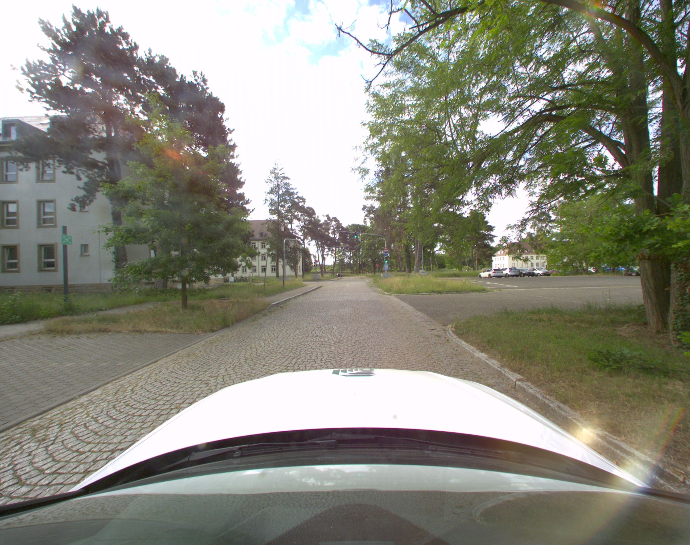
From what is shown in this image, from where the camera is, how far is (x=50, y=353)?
551 cm

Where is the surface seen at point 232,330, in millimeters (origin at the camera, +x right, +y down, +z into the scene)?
(-3404, 1717, 7487)

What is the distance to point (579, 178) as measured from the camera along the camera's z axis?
10.2 ft

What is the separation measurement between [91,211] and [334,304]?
867 inches

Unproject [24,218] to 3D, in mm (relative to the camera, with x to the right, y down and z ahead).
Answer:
(-25656, -4111, 20334)

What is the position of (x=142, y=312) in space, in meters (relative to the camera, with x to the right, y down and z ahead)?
(-8.40, 1.64, 10.43)

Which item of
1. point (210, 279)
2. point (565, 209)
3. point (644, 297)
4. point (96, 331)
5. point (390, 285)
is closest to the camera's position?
point (644, 297)

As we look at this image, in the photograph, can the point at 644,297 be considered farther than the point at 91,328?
No

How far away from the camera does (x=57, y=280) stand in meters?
20.3

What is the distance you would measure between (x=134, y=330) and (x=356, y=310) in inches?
275

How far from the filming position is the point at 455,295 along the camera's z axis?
15.1 m

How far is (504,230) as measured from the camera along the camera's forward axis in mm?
7476

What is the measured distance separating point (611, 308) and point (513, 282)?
18.0m

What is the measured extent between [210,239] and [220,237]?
1.44ft

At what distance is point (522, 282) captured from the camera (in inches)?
907

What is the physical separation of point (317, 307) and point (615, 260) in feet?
31.3

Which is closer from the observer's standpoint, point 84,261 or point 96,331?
point 96,331

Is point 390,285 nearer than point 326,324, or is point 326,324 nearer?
point 326,324

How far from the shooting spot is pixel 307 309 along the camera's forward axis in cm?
1080

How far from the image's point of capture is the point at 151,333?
23.9 ft

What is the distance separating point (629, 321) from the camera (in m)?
5.25

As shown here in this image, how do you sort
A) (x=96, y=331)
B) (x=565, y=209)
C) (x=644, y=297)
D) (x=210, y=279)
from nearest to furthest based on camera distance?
(x=644, y=297) → (x=96, y=331) → (x=210, y=279) → (x=565, y=209)

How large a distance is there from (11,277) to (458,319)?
3253 centimetres
